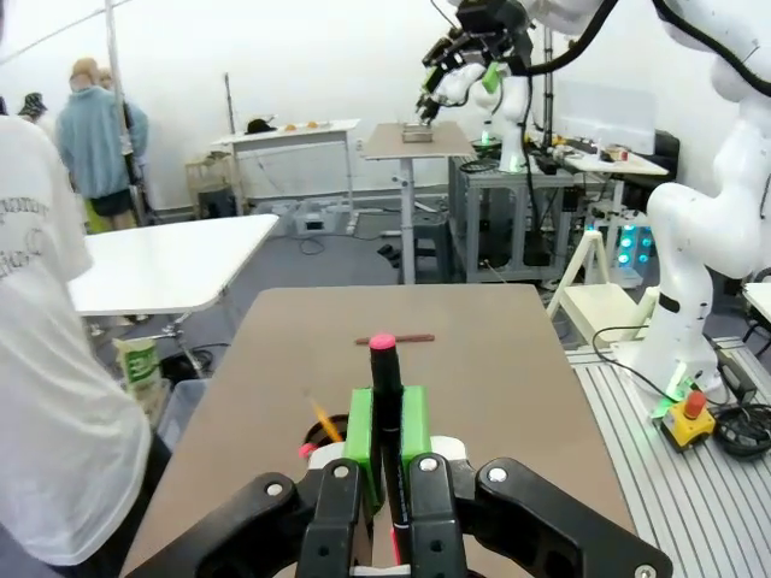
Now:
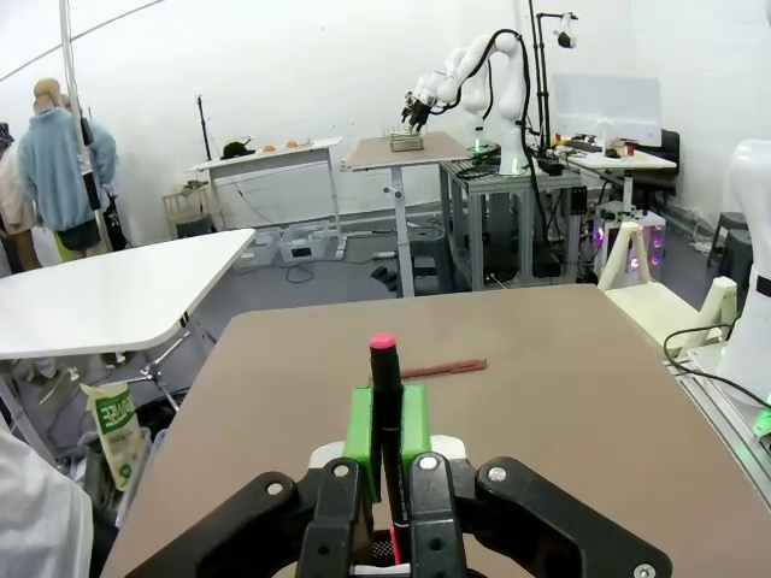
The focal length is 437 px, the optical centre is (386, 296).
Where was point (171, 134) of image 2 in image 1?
[197, 106]
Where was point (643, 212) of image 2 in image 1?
[634, 213]
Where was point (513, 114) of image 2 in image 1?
[515, 117]
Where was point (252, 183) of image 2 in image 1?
[272, 158]
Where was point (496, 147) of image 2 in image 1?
[501, 142]
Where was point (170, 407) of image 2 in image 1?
[188, 363]
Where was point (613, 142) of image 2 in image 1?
[609, 147]
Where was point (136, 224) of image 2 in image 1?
[158, 189]
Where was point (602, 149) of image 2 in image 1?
[598, 153]
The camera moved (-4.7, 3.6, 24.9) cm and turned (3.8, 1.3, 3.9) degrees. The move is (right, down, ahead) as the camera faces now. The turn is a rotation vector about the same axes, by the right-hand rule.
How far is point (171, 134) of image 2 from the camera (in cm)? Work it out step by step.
Match in image 1: (197, 106)
Lens distortion: too large to triangulate
Estimated depth: about 366.4 cm
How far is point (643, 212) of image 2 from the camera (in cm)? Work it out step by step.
Match in image 1: (634, 213)
Lens distortion: too large to triangulate
Estimated depth: about 237.3 cm
